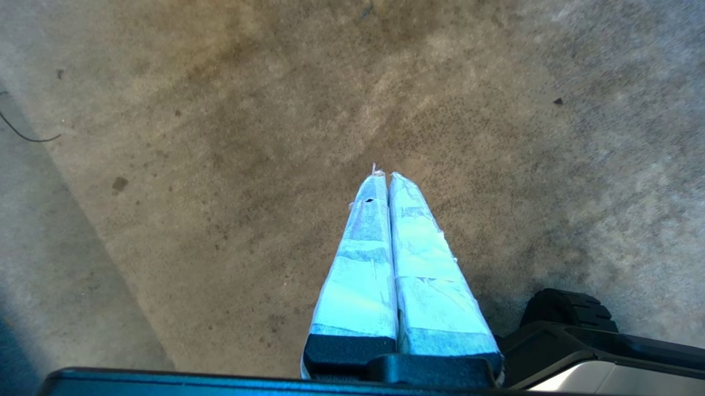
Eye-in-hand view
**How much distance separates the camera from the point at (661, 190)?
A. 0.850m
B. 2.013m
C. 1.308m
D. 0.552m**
D. 0.552m

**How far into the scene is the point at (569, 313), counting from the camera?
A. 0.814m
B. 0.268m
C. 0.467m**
C. 0.467m

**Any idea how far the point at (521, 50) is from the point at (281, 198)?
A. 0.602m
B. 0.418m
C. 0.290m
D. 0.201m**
B. 0.418m

